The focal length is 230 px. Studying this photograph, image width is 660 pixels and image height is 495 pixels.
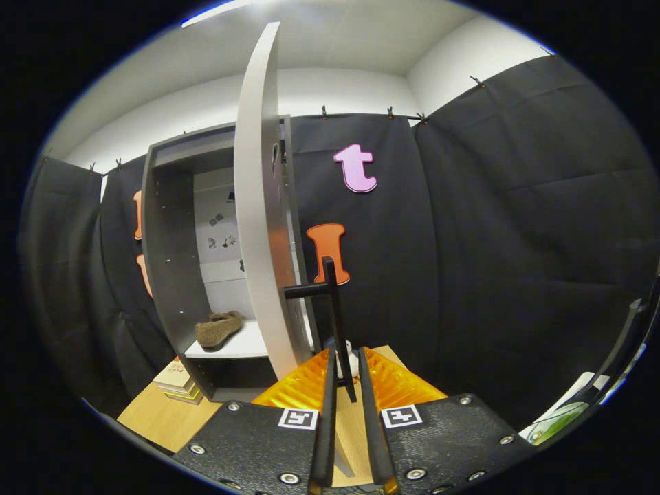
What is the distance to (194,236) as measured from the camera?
2.206ft

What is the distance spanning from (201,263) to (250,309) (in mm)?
250

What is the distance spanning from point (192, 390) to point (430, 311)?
1.093 m

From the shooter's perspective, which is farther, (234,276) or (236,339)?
(234,276)

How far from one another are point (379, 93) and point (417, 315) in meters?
1.407

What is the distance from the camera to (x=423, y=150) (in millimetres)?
974

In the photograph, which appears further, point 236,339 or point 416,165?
point 416,165

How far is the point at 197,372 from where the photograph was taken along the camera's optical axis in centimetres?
43.2

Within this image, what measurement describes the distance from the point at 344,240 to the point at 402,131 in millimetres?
718

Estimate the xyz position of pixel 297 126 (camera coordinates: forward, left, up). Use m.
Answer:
(0.948, 0.167, 0.683)

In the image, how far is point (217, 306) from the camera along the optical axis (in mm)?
695

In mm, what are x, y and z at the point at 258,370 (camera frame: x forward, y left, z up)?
(616, 246, -466)

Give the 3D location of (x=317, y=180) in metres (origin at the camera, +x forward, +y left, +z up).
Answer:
(0.947, 0.058, 0.337)

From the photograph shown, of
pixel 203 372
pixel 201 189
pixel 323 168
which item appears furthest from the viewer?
pixel 323 168

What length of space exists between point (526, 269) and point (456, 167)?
2.024 feet

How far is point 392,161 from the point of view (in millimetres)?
962

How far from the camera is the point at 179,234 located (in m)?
0.559

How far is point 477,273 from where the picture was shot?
84.8 centimetres

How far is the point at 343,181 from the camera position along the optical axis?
37.62 inches

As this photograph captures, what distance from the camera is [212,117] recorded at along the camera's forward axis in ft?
2.949

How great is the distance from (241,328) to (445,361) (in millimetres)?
1070

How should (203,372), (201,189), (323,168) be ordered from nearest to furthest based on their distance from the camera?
1. (203,372)
2. (201,189)
3. (323,168)

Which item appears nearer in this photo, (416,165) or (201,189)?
(201,189)
